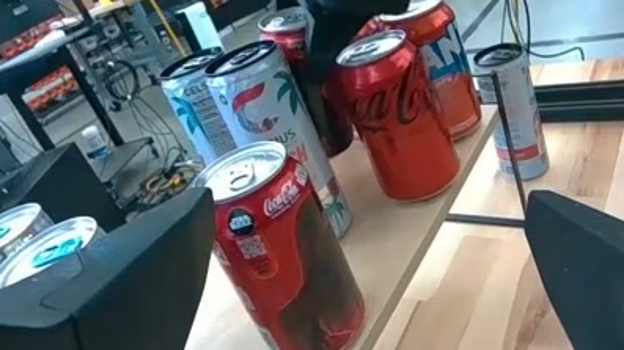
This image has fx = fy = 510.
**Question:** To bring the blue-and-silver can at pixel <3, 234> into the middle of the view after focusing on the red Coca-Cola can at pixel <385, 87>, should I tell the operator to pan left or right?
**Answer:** left

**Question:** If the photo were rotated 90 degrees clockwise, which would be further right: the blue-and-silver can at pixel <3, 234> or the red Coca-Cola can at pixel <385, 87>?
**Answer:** the red Coca-Cola can

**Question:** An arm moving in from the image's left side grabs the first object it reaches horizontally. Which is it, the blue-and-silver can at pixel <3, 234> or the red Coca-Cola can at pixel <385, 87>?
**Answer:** the blue-and-silver can

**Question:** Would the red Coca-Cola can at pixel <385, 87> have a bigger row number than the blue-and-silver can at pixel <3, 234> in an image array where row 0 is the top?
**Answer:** no

